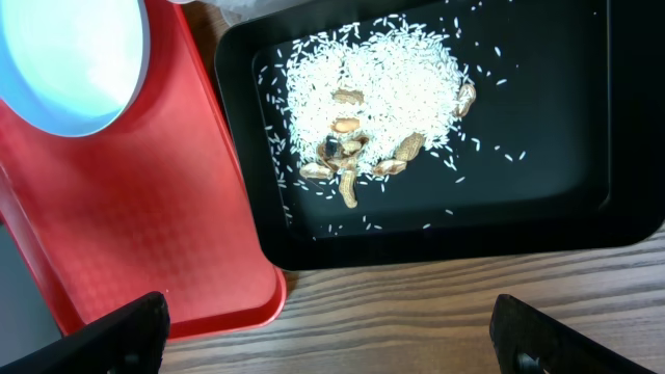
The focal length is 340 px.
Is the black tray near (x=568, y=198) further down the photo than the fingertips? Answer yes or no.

no

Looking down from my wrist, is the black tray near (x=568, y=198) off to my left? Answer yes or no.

no

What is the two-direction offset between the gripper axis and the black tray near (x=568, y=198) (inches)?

right 6.8 inches / down 1.5 inches

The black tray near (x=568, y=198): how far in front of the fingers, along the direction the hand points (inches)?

approx. 5.8 inches

